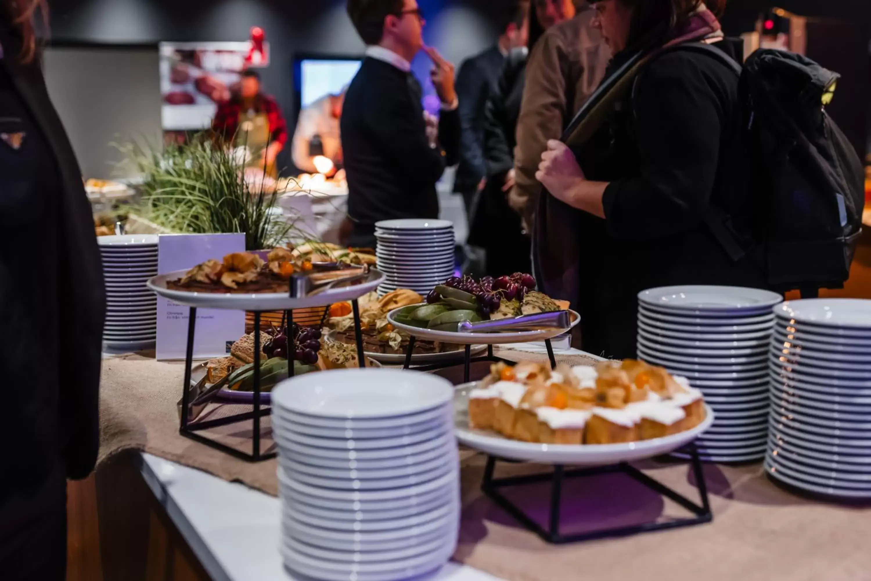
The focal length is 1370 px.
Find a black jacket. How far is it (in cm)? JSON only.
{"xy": [662, 194], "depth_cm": 251.1}
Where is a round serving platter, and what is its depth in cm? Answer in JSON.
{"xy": [563, 450], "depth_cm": 168.2}
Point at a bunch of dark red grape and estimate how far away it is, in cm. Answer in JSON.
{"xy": [489, 289], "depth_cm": 229.0}
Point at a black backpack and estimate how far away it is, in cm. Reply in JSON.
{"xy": [794, 171], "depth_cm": 254.4}
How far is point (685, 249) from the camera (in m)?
2.677
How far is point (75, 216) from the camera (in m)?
1.807
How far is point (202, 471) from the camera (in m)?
2.014
